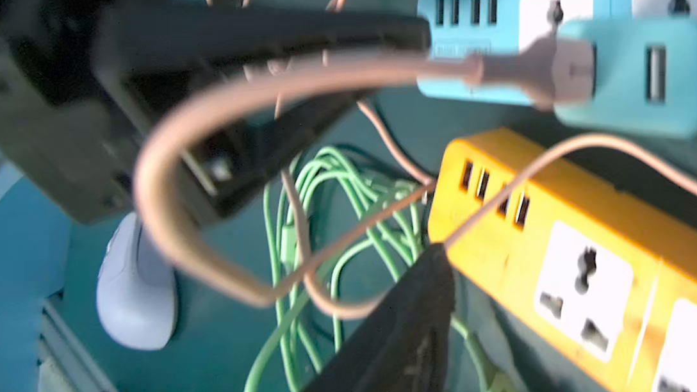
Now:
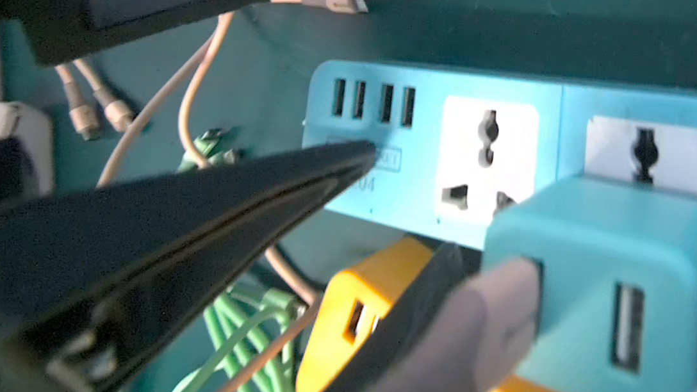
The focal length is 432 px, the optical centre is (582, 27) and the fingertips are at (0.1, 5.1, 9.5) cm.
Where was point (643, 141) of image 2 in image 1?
[677, 2]
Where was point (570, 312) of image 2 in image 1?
[616, 72]
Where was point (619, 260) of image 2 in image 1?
[648, 31]
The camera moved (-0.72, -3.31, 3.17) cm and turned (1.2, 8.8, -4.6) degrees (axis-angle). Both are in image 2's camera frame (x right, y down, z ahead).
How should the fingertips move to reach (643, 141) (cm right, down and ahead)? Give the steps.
Match in image 1: (677, 2)
Lens distortion: small, but non-square pixels can throw off triangulation
Depth by eye ~ 11.6 cm
Right of the camera ~ 1.6 cm
Down from the camera ~ 2.9 cm
From the fingertips = (right, down, depth) - fingertips = (1.6, 2.9, 11.6) - (0.1, 5.1, 9.5) = (1.5, -2.2, 2.1) cm
Is that point where the fingertips would close? no
